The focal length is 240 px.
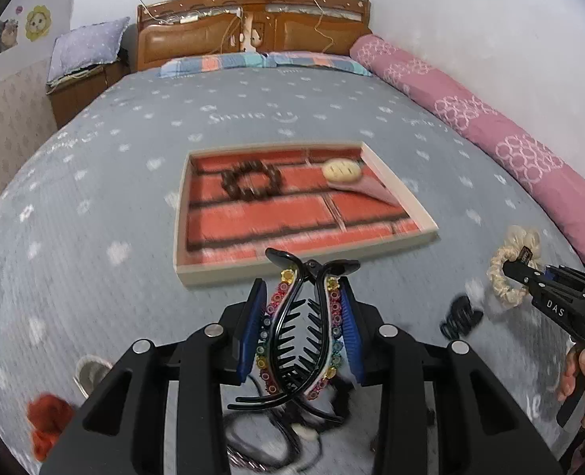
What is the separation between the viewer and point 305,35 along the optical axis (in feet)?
4.25

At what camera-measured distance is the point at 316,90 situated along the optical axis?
823 millimetres

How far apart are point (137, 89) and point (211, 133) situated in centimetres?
82.5

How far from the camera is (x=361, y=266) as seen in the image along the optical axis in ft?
0.94

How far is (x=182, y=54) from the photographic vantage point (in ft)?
3.92

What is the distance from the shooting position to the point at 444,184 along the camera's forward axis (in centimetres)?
42.4

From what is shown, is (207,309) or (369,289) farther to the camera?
(369,289)

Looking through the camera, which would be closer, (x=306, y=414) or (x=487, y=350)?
(x=306, y=414)

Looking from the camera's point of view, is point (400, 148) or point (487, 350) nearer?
point (487, 350)

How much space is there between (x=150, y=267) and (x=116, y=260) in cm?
5.9

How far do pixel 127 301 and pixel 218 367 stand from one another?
0.23 meters

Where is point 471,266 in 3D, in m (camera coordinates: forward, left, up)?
(0.288, -0.262, -0.047)

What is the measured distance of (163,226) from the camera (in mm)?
303

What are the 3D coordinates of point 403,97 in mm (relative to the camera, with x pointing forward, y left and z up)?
(951, -535, 670)

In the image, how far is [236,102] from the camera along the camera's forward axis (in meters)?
0.66

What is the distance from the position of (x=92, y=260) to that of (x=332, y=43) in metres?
1.88

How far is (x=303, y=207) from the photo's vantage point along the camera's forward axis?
34.4 centimetres

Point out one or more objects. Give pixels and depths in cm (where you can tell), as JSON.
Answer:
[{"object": "wooden headboard", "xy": [253, 32], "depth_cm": 123.9}, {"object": "scrunchie", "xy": [496, 275], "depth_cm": 15.8}, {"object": "shallow tray", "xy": [399, 186], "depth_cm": 36.2}, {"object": "dark bead bracelet", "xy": [251, 179]}]
